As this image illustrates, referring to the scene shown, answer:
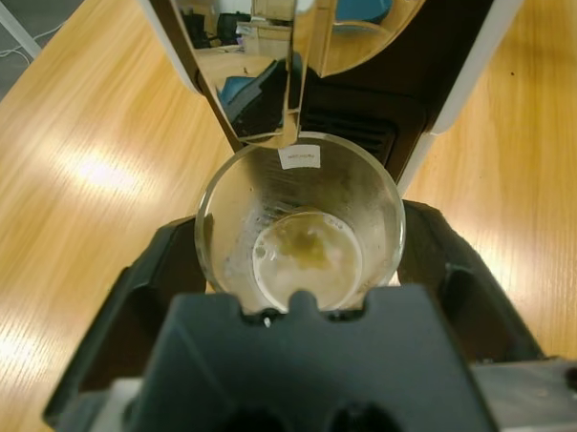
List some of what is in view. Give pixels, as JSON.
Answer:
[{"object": "clear glass", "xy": [301, 225]}, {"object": "shallow coffee", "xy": [307, 256]}]

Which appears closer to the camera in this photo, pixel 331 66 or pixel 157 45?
pixel 331 66

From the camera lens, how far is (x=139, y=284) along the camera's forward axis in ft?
0.256

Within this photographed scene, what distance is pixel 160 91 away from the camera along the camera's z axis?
288mm

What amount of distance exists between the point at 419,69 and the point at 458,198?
0.157m

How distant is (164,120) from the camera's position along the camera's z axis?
0.272 meters

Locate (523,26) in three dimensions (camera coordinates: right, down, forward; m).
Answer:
(0.228, -0.185, 0.270)

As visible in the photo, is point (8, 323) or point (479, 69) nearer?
point (479, 69)

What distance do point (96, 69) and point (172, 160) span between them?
6.33 inches

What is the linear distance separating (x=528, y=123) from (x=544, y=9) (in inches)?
6.25

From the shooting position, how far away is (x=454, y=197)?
0.207 meters

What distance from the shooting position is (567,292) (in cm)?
17.1

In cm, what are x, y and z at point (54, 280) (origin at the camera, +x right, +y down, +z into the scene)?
(-17.8, 5.0, 21.8)

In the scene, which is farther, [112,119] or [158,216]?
[112,119]

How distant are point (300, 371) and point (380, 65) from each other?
81mm

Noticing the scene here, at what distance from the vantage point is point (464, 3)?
64mm

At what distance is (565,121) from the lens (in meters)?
0.223

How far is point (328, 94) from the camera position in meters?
0.096
